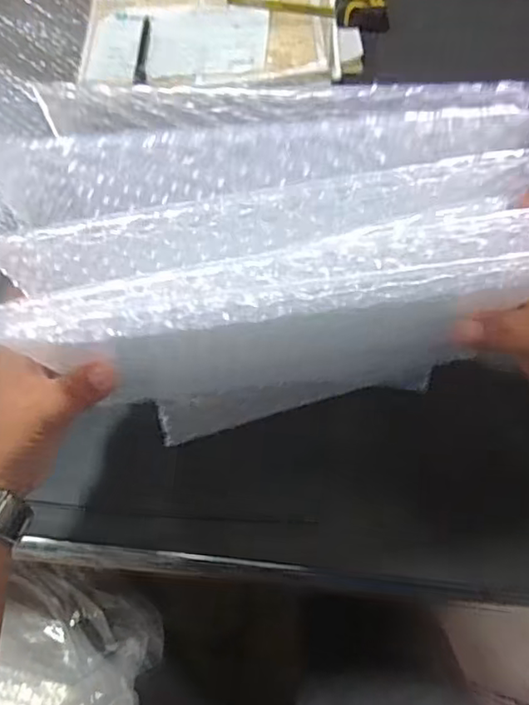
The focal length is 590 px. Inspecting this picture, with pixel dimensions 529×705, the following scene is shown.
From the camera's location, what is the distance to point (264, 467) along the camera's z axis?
17.08 inches

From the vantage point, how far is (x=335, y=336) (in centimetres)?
47.5

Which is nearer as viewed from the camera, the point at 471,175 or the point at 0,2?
the point at 471,175

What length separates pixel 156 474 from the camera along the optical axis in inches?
17.42

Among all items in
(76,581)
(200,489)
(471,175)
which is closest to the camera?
(471,175)

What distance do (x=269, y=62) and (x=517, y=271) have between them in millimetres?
583

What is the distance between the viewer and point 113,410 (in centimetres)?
46.4

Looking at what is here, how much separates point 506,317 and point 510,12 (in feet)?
2.47

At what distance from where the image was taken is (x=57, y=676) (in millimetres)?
492

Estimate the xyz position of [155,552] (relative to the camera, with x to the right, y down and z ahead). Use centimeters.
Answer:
(-7.7, 14.5, 41.8)

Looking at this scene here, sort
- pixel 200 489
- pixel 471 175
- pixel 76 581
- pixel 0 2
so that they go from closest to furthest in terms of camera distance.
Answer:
pixel 471 175 → pixel 200 489 → pixel 76 581 → pixel 0 2

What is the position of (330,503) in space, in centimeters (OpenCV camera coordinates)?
(4.9, 11.3, 42.8)

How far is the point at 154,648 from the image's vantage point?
46.2cm

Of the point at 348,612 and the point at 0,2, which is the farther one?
the point at 0,2

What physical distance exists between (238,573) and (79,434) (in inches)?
6.21

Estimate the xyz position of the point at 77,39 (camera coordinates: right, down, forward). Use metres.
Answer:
(-0.234, -0.390, 0.782)

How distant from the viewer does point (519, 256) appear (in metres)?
0.25

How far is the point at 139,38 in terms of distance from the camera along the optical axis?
773mm

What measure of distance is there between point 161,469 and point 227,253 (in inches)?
8.59

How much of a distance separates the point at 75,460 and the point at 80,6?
66.9cm

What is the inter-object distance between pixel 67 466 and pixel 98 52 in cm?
56.6

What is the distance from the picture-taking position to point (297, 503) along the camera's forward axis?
42.7cm
